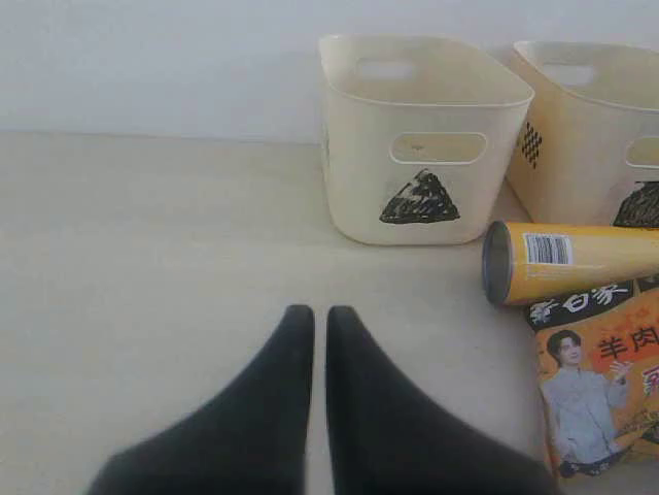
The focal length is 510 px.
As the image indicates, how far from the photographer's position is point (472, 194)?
0.462m

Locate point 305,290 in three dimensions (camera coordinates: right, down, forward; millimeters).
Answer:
(-19, 56, 428)

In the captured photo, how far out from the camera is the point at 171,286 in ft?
1.396

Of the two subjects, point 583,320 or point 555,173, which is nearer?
point 583,320

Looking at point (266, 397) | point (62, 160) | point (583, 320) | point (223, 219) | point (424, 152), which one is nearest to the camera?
point (266, 397)

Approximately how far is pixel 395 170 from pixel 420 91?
256mm

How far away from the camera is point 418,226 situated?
18.79 inches

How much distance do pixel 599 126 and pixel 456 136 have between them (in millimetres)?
121

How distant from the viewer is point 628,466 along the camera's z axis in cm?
30.2

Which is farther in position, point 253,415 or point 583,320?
point 583,320

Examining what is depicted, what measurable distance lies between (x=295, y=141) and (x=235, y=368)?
0.412 metres

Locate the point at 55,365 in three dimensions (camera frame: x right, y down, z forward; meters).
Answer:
(-0.186, 0.096, 0.350)

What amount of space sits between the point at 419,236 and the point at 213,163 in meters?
0.288

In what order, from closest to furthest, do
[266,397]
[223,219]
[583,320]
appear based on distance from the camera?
[266,397] → [583,320] → [223,219]

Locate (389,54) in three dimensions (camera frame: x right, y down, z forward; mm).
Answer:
(77, -210, 627)

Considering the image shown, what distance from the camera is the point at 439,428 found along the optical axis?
0.067 meters

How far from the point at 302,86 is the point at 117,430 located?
475 mm

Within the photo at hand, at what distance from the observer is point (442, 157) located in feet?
1.604

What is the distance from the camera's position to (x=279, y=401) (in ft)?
0.241

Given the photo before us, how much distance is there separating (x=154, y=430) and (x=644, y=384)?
0.281 meters

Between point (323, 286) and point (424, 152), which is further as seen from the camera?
point (424, 152)

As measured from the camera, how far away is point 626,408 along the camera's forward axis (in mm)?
278

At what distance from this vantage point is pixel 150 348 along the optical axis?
1.203 feet
